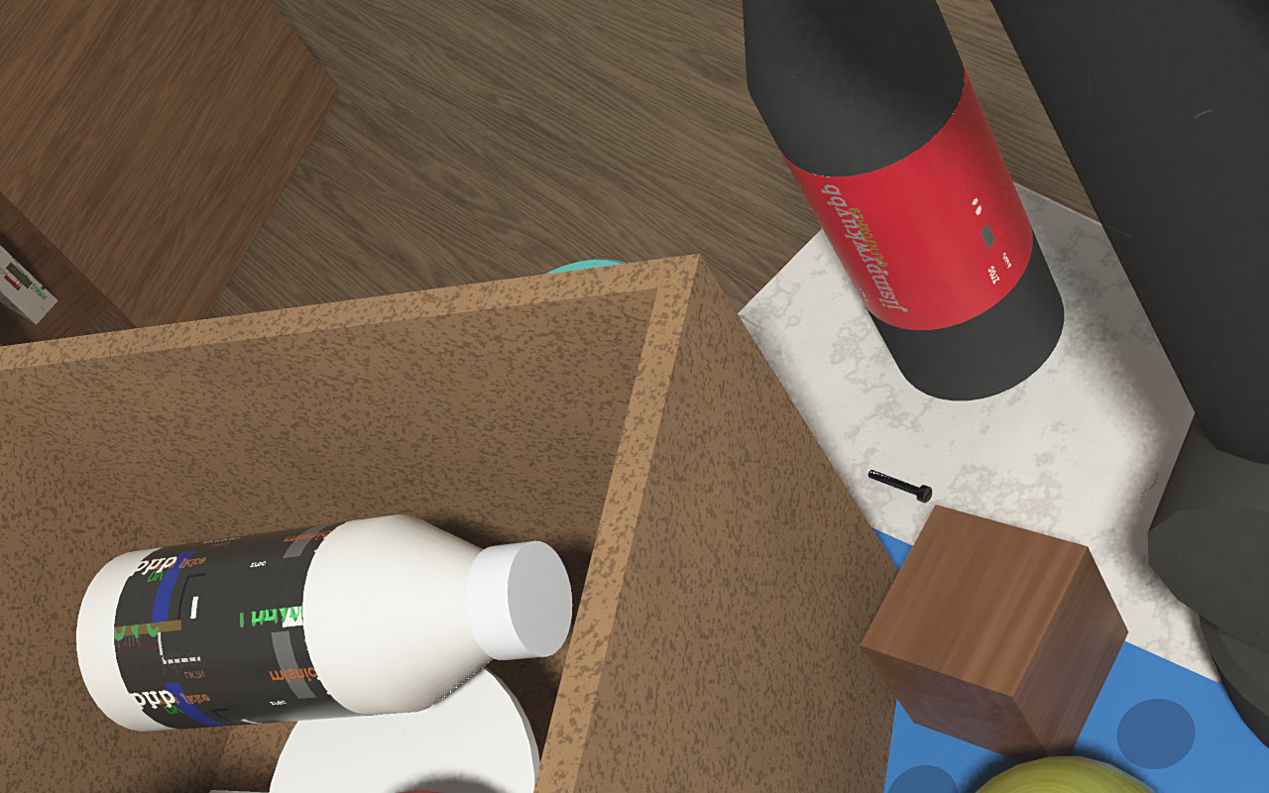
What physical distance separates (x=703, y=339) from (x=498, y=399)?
83 millimetres

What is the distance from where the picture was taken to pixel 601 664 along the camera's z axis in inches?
16.06

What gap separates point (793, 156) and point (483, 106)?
1576 millimetres

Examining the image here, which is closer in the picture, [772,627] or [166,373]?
[772,627]

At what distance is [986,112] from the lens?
1.753 meters

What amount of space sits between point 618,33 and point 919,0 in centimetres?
156.8

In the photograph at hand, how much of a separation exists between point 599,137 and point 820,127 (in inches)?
57.42

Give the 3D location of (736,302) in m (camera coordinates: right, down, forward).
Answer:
(0.095, -0.087, 1.747)

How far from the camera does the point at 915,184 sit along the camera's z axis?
0.551 metres

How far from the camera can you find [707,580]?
1.504 ft

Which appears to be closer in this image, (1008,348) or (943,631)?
(943,631)

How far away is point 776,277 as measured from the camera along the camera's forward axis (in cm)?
70.1

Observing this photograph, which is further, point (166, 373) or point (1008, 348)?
point (1008, 348)

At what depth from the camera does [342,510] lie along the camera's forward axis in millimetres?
603

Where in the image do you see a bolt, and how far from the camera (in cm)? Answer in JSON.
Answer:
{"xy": [918, 492], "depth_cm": 60.9}

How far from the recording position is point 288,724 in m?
0.666

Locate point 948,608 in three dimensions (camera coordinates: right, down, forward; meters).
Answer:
(0.088, 0.059, 0.523)

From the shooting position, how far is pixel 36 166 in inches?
73.79
